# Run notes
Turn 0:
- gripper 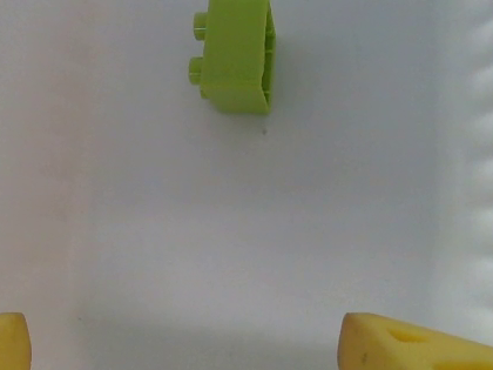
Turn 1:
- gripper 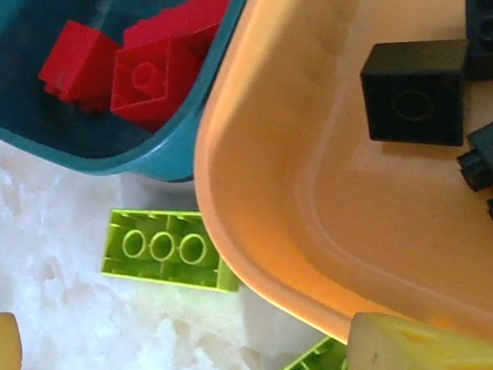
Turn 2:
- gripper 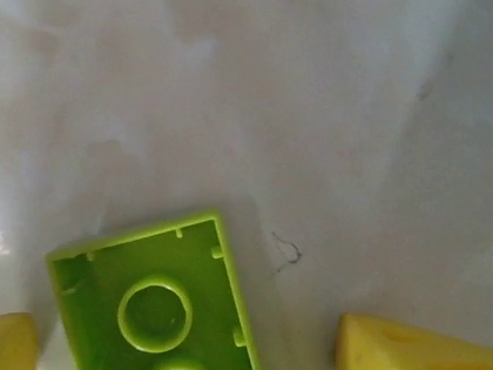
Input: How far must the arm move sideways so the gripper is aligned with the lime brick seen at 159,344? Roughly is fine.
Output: 5mm to the left
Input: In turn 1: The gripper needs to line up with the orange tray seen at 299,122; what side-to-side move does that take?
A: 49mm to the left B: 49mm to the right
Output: B: 49mm to the right
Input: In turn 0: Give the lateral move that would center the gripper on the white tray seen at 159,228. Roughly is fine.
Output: 9mm to the left
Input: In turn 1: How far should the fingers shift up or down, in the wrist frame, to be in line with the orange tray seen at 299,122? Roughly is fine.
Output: 4mm up
